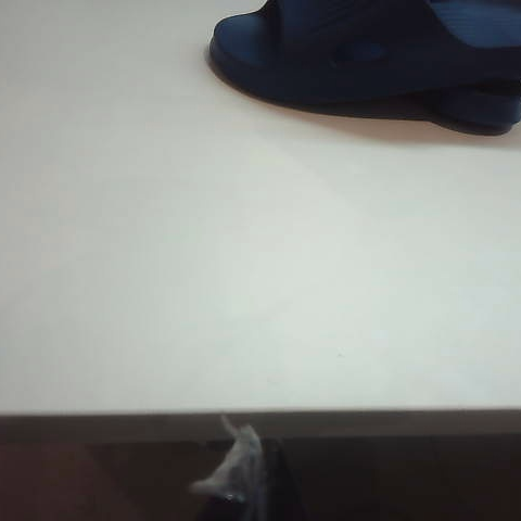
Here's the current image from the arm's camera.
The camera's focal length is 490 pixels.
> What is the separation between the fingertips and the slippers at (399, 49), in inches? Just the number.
12.4
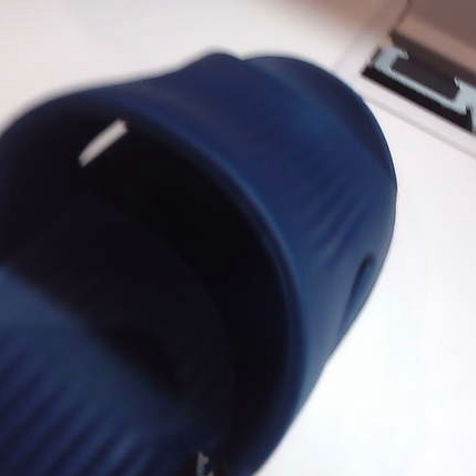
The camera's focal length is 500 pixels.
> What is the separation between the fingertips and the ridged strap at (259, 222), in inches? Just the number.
2.0
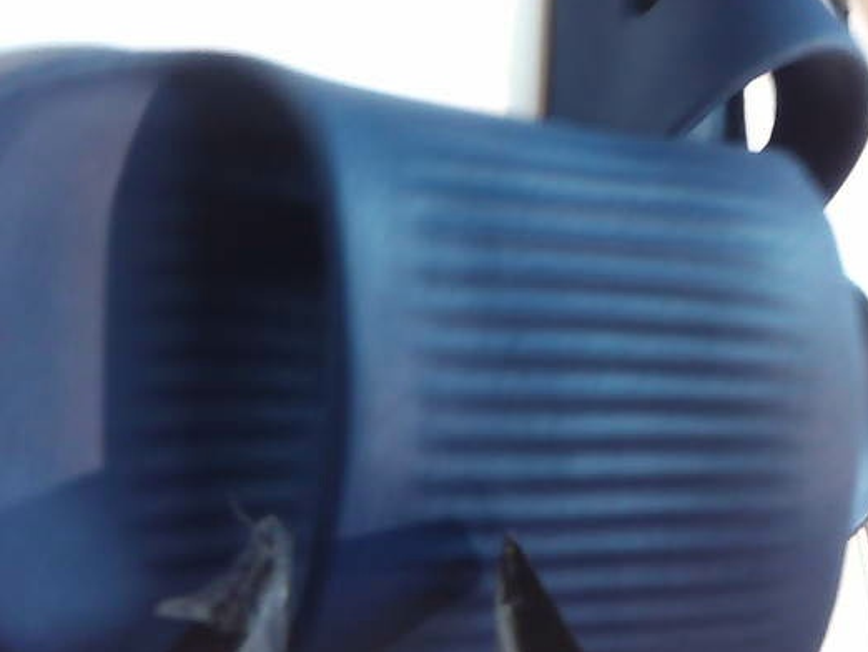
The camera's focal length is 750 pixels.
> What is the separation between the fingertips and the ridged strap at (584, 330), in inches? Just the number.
1.7
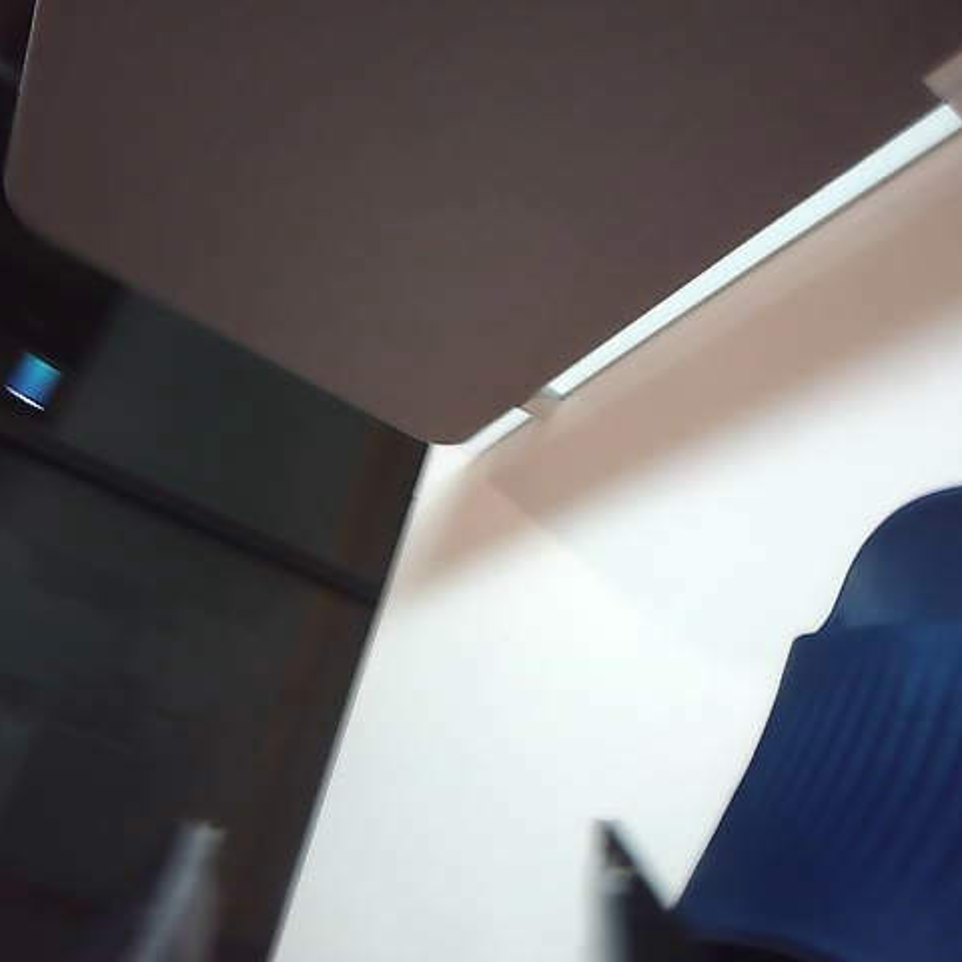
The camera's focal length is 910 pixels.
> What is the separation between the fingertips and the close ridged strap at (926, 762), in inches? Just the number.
5.0
